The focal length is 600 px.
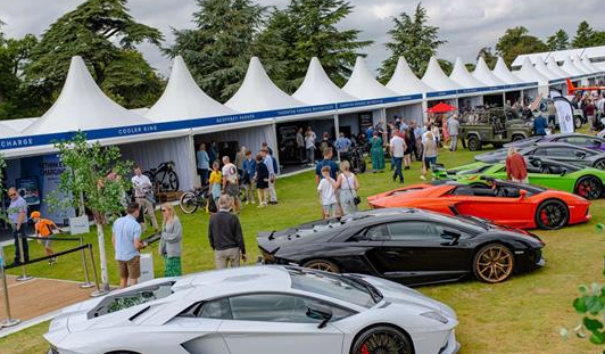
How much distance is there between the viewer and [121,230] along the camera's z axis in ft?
32.2

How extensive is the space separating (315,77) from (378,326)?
25600 millimetres

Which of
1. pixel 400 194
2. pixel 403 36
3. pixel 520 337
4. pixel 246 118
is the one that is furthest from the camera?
pixel 403 36

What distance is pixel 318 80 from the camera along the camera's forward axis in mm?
30886

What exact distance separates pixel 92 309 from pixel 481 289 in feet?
18.7

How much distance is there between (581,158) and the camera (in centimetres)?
1770

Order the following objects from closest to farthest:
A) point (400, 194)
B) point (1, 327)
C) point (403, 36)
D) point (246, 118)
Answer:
point (1, 327) → point (400, 194) → point (246, 118) → point (403, 36)

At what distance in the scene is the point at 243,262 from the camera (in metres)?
11.0

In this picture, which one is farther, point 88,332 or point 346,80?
point 346,80

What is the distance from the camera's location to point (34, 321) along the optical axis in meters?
9.47

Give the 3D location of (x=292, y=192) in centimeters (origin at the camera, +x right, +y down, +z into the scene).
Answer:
(-34, 56, 2124)

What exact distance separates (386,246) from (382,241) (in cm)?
10

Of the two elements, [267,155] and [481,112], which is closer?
[267,155]

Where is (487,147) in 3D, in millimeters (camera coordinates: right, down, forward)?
(9153, -1463, 30182)

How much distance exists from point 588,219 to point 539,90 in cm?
4068

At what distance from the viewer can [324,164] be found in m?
16.3

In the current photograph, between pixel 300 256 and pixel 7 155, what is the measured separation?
10991 millimetres

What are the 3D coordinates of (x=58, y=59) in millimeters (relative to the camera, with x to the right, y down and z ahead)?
(-19071, -9161, 46542)

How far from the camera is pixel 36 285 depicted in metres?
12.0

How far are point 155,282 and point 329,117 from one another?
24889 mm

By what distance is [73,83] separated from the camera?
20.0 meters

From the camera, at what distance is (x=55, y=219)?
19.0 metres

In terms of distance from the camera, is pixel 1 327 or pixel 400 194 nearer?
pixel 1 327
